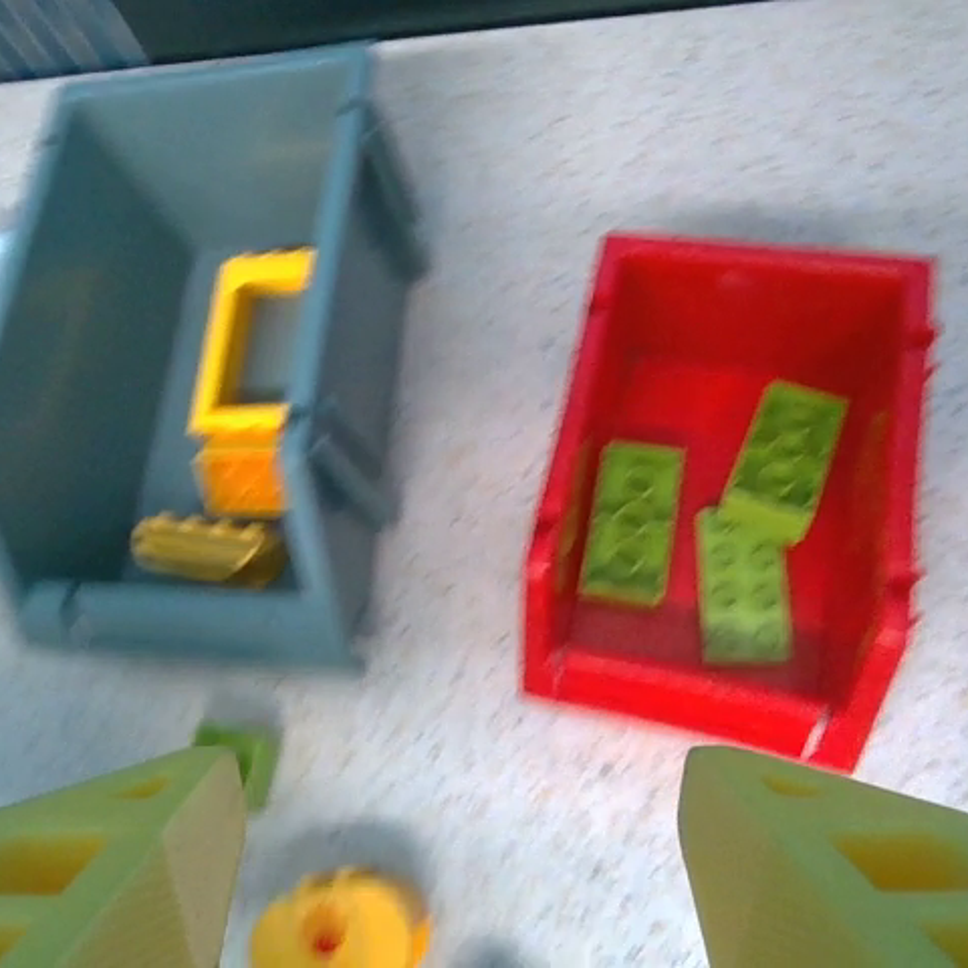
If you covered the half of the photo that doesn't show the part of the dark grey plastic bin at x=103, y=263, which half would stay visible, right or left?
Answer:
Left.
If this photo were rotated 360 degrees, which side would the red plastic bin at x=749, y=259 be on, right or left?
Answer:
Right.
